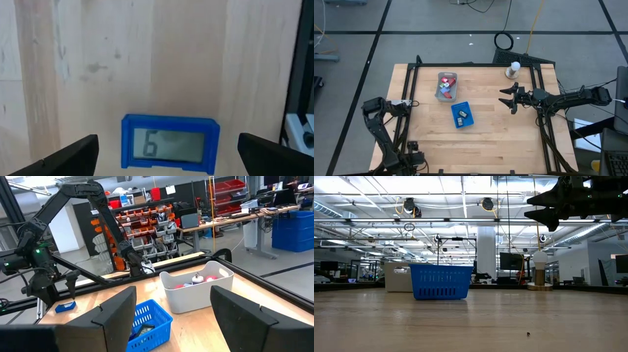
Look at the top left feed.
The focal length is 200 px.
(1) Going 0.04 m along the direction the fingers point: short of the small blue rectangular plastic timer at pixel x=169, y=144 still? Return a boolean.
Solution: False
